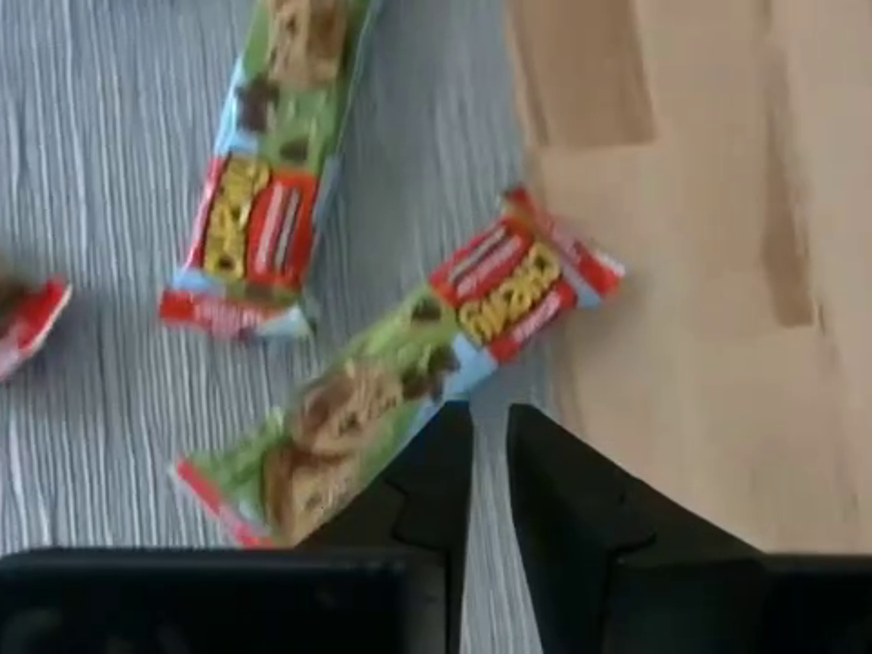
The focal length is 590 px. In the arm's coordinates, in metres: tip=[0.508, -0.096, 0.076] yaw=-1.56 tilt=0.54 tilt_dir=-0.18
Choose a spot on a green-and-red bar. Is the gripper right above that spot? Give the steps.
Green-and-red bar: at (402, 371)
Spot straight below the gripper: (456, 438)
Offset right in the image ≈ -0.017 m
Offset up in the image ≈ 0.016 m
Image right, in the arm's axes = (cos(yaw), sin(yaw)) = (cos(-1.56), sin(-1.56)) = (0.011, -1.000)
Image up, in the arm's axes = (-sin(yaw), cos(yaw)) = (1.000, 0.011)
Move = offset right × image right + offset up × image up = -0.017 × (0.011, -1.000) + 0.016 × (1.000, 0.011) = (0.016, 0.017) m
Target = tip + move = (0.508, -0.096) + (0.016, 0.017) = (0.524, -0.079) m
Length of the move = √(0.016² + 0.017²) = 0.023 m
Lined up (within 0.02 m)? 0.023 ≥ 0.02, so no
